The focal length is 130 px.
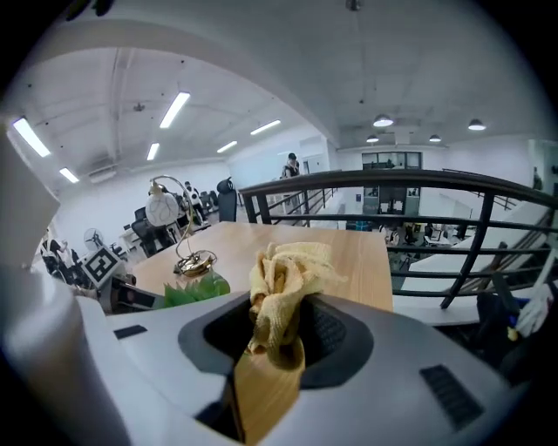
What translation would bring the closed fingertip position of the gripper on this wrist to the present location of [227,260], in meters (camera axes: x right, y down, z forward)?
(-0.213, 0.093, 0.429)

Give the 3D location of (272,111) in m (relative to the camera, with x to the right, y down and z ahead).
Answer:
(-0.208, -3.882, 3.650)

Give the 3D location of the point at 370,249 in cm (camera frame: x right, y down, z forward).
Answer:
(32.8, 8.4, 41.5)

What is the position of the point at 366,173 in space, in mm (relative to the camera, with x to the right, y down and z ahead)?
(404, -241, 517)

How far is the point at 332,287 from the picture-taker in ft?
1.026

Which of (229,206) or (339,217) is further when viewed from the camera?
(229,206)

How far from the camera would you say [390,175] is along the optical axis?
0.461 meters

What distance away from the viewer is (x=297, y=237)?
617 mm

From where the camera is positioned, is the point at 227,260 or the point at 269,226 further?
the point at 269,226

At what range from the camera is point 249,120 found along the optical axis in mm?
3920

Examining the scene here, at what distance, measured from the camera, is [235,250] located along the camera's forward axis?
60.1 centimetres

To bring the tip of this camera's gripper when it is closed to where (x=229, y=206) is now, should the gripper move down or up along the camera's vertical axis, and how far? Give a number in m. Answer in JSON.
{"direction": "up", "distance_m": 0.272}

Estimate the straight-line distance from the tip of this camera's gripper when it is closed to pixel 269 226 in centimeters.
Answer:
71.5

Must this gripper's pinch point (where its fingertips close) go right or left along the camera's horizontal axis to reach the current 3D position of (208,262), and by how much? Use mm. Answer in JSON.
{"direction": "left", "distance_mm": 293}

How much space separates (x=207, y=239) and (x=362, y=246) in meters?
0.855

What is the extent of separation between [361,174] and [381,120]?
3.605 m

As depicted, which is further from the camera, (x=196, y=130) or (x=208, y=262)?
(x=196, y=130)

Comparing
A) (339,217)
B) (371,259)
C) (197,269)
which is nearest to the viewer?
(371,259)

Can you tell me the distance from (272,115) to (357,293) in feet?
17.906

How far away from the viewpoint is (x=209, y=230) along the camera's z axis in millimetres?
988

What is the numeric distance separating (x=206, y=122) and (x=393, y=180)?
16.819 feet

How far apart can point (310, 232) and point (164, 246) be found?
7.302 ft

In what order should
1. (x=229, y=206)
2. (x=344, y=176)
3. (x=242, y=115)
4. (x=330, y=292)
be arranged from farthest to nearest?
1. (x=242, y=115)
2. (x=229, y=206)
3. (x=344, y=176)
4. (x=330, y=292)

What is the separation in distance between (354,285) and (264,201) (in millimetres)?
759

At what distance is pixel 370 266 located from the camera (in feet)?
1.121

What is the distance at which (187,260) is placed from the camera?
1.691 ft

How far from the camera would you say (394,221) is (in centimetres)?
54.4
